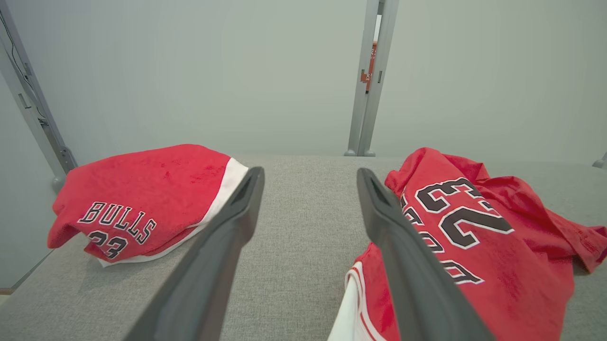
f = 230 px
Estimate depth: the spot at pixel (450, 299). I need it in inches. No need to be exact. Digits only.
2
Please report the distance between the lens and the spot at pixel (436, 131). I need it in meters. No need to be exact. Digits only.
0.75
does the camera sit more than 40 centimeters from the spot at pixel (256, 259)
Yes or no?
No.
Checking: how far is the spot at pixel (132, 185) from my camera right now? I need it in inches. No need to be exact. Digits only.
10
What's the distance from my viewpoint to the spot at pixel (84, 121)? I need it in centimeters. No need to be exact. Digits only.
71
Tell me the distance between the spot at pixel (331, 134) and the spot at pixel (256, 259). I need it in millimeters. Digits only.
560
